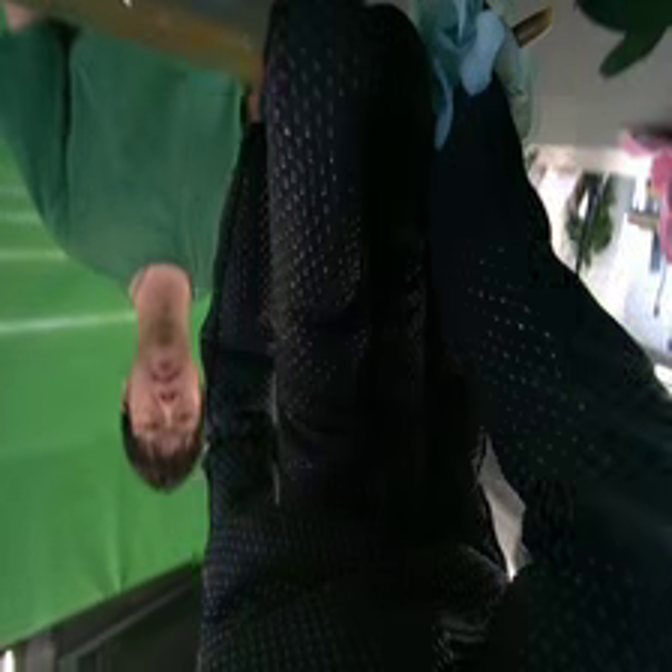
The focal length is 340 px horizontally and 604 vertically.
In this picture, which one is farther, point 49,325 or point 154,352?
point 49,325

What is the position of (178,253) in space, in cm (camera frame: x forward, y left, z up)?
(73.3, 34.8, 9.8)

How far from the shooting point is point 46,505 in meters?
1.20

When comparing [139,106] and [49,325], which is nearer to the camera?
[139,106]

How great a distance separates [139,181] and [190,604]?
2.96 metres

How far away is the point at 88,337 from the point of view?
47.34 inches

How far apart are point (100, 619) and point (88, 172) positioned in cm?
326.7

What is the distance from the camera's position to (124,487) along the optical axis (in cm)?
136.5

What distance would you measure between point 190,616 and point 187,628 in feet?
0.23

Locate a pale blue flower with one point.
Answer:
(469,43)

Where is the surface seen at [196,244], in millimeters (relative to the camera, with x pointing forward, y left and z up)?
(744, 314, 111)

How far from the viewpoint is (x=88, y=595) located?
134.2 centimetres

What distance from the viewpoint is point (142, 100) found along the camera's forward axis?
2.058 ft

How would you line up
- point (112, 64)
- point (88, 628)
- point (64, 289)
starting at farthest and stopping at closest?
point (88, 628) > point (64, 289) > point (112, 64)

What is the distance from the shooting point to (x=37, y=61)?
0.58m

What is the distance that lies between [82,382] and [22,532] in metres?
0.34

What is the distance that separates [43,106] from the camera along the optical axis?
0.60 metres

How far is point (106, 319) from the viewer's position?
122.2 cm
